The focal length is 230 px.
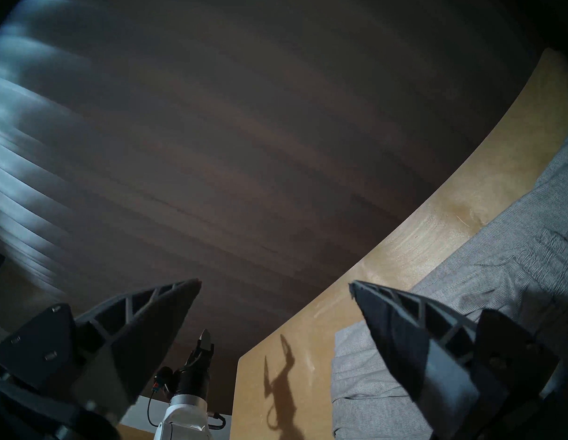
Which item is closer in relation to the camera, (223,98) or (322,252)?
(223,98)

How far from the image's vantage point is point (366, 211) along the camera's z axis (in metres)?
1.02

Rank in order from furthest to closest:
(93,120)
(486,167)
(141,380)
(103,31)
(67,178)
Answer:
(67,178) → (93,120) → (103,31) → (486,167) → (141,380)

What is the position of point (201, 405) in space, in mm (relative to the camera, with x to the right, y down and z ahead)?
(-156, 360, 385)

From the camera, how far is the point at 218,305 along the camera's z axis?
152.1 cm

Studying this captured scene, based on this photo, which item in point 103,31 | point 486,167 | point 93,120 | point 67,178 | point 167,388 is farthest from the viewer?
point 67,178

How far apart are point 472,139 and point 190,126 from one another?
42.24 inches

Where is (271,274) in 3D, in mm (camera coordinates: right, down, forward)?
(-72, 311, 1301)

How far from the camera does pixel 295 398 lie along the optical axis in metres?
0.46

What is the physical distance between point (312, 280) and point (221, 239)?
1.903 feet

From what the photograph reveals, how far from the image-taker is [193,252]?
3.938 feet

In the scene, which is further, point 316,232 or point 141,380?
point 316,232

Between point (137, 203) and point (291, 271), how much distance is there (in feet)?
2.85

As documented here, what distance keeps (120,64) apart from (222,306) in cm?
144.4

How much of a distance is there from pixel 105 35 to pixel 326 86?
30.21 inches

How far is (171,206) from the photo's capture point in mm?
1012

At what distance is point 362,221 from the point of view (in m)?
1.06

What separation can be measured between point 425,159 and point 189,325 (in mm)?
1905

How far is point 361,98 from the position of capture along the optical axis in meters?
0.72

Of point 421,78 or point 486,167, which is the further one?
point 421,78

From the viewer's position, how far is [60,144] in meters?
0.81

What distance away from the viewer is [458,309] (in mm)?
253

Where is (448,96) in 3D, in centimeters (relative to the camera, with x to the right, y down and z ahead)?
(57.2, -42.6, 69.6)
